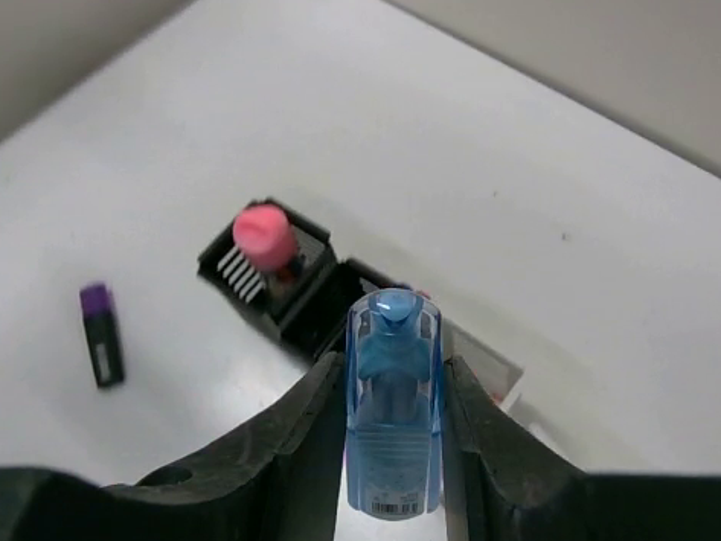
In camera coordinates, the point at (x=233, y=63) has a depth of 72.5 cm.
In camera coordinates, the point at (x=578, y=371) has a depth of 48.0 cm.
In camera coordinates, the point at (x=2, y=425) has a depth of 55.5 cm.
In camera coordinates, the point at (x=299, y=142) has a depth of 65.0 cm.
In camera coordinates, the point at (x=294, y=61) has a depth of 70.9 cm.
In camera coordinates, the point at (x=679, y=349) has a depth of 47.2 cm.
